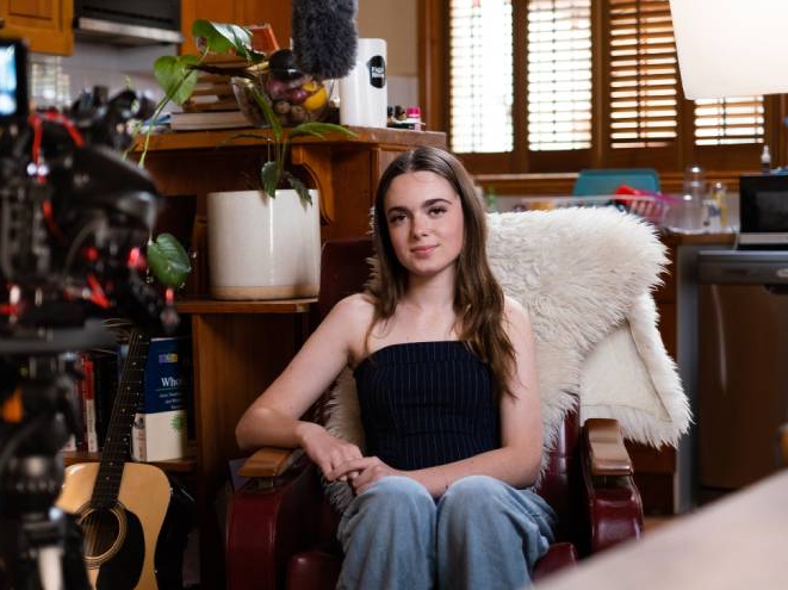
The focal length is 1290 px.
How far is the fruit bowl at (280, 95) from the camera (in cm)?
258.4
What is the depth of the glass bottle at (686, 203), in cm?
464.1
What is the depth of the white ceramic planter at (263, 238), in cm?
254.1
